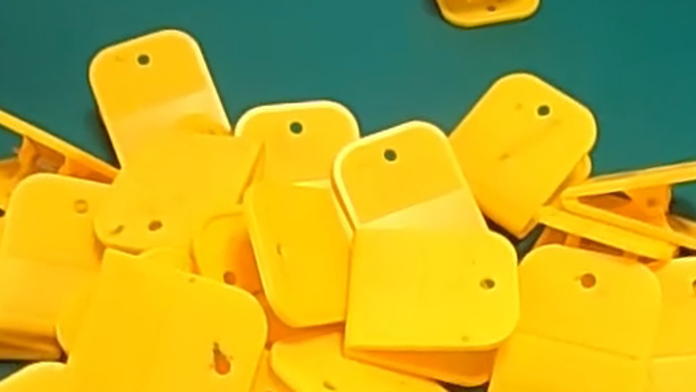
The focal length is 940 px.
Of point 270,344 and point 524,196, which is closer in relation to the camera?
point 270,344

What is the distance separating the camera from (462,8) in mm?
446

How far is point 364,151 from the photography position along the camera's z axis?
349 millimetres

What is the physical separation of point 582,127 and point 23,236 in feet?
0.679

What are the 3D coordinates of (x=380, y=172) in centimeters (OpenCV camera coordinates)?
(1.2, -0.9, 34.8)

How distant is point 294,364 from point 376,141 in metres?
0.102

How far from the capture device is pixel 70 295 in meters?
0.291

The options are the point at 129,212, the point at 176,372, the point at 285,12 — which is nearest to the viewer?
the point at 176,372

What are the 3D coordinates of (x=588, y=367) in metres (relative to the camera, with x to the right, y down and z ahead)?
(0.076, 0.054, 0.295)

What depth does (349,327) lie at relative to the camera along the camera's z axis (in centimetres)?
30.2

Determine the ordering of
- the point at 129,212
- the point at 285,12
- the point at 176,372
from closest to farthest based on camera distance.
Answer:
the point at 176,372
the point at 129,212
the point at 285,12

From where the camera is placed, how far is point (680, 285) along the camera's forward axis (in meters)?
0.304

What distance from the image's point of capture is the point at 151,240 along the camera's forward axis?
0.312 m

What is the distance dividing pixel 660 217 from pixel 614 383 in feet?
0.209

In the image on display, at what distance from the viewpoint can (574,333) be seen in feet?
0.979

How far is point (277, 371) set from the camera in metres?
0.281

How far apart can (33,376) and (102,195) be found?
0.070m

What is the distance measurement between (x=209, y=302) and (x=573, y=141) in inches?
6.10

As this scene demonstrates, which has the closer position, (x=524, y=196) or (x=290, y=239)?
(x=290, y=239)

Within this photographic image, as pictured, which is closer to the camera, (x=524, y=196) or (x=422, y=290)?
(x=422, y=290)

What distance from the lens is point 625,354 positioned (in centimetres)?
29.3

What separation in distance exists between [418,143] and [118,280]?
0.411 ft

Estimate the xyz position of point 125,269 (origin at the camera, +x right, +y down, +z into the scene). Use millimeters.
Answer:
(-68, 23, 288)
